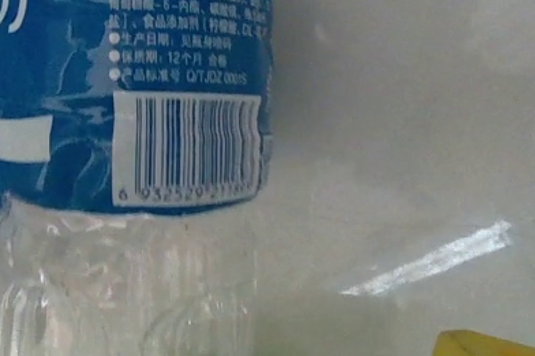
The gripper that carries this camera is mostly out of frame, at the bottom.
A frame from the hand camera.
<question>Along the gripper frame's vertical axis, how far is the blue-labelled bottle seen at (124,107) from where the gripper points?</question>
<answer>The gripper should go 0.042 m up.</answer>
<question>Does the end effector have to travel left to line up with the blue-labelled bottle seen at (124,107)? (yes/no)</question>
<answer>Yes.</answer>
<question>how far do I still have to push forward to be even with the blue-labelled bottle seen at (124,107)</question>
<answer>Roughly 0.010 m ahead of the tips.</answer>
